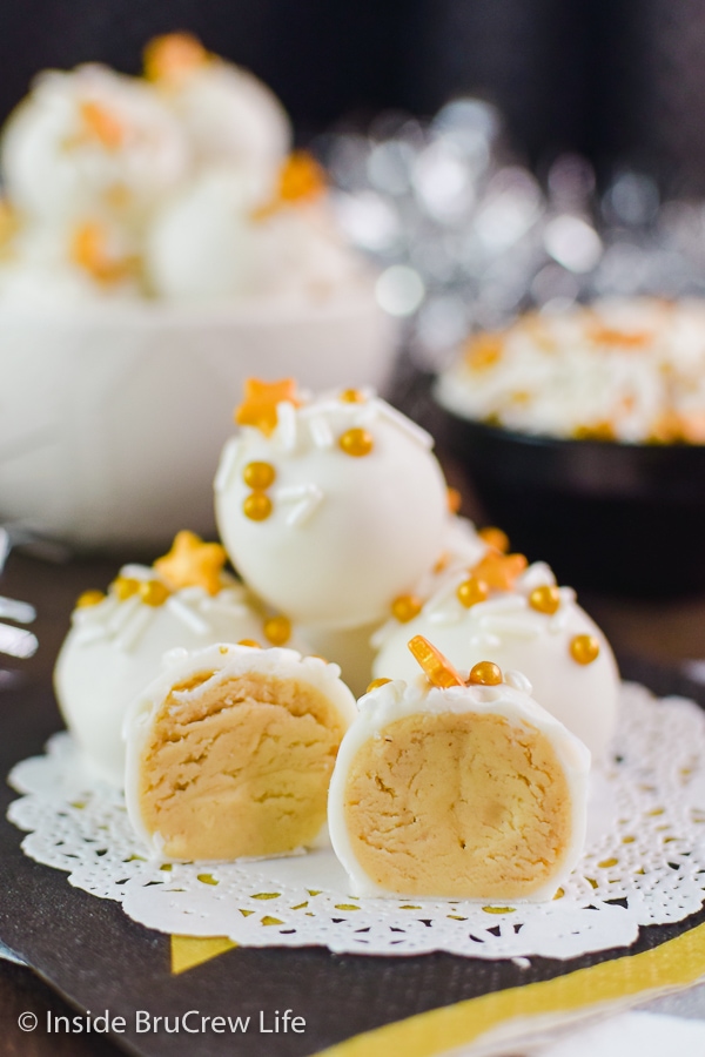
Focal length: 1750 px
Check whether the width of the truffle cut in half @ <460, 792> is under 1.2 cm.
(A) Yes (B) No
B
